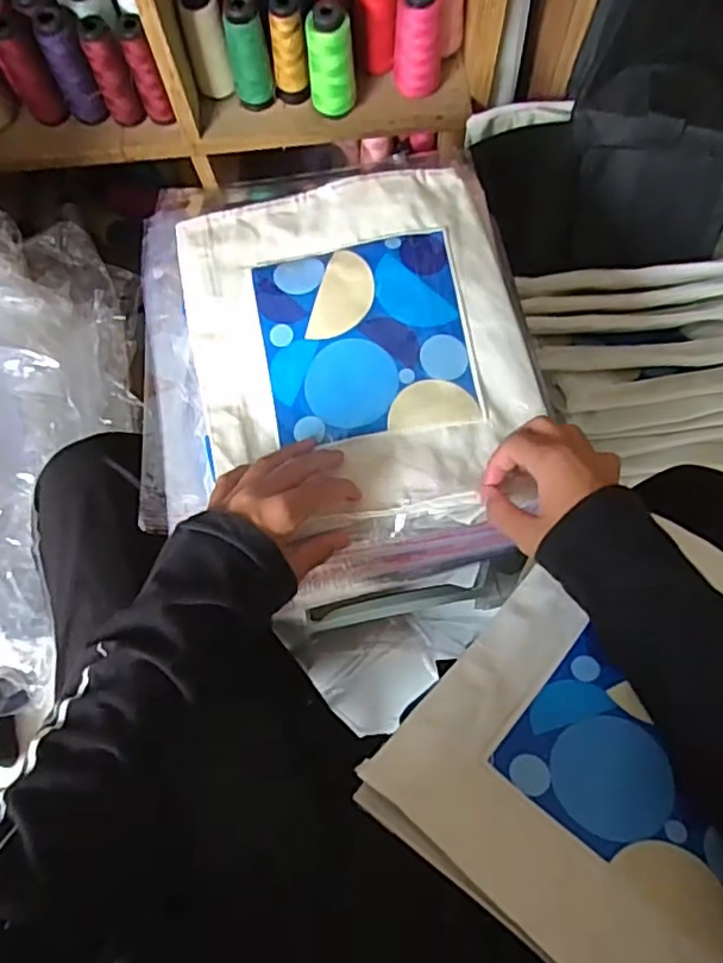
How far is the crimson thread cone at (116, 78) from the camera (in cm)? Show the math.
Opposite edges: (88, 16), (134, 126)
Physical size ≈ 13.3 cm
Size in the image = √((134 - 88)² + (126 - 16)²) = 119 px
Focal length ≈ 670 px
Distance from the camera = focal length × physical size / size in the image = 670 × 13.3 / 119 = 74.9 cm
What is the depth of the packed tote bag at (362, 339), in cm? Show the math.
Opposite edges: (196, 375), (521, 318)
Physical size ≈ 25.0 cm
Size in the image = √((521 - 196)² + (375 - 318)²) = 330 px
Distance from the camera = focal length × physical size / size in the image = 670 × 25.0 / 330 = 50.8 cm
